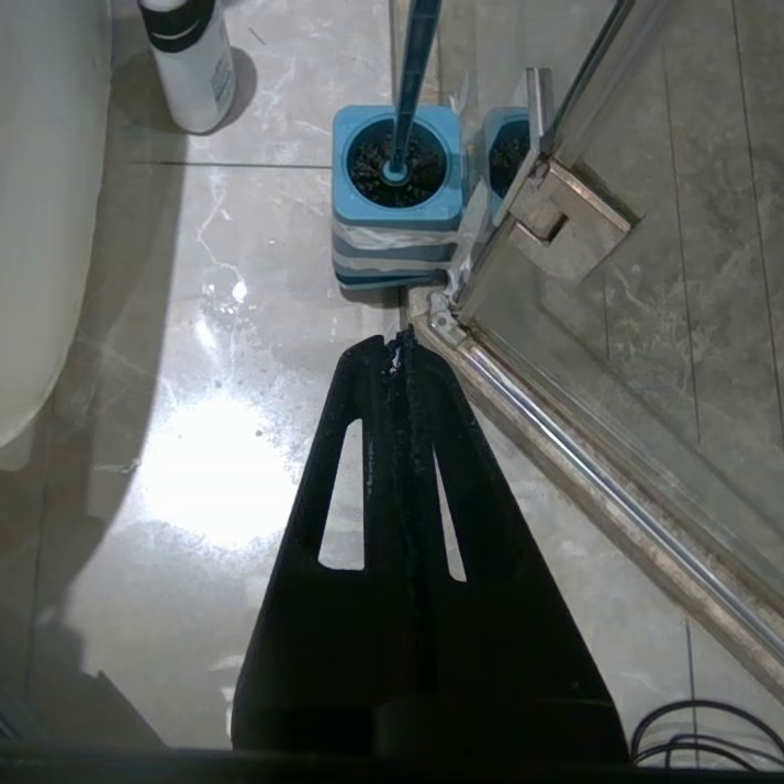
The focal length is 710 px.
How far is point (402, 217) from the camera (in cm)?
50.9
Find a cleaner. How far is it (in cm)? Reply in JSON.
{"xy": [189, 59], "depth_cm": 56.3}
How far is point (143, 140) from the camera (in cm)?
65.9
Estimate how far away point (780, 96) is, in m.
0.28
